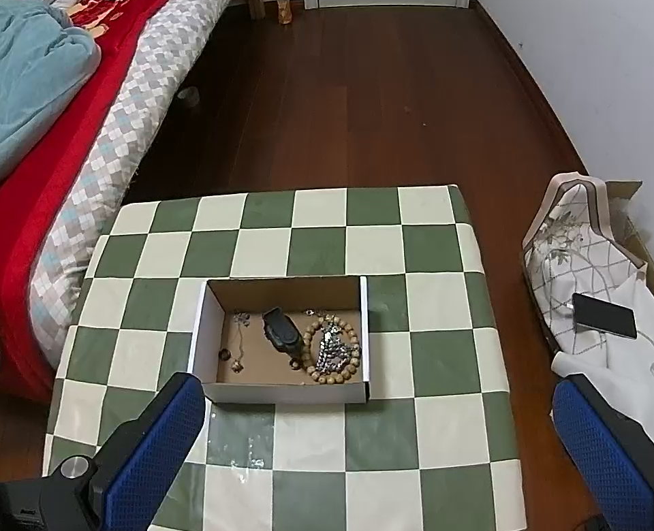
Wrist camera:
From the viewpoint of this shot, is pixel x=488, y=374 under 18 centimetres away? no
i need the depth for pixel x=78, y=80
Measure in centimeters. 79.8 centimetres
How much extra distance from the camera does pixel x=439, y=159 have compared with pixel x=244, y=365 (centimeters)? 80.5 centimetres
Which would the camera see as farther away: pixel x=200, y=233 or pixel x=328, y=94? pixel x=328, y=94
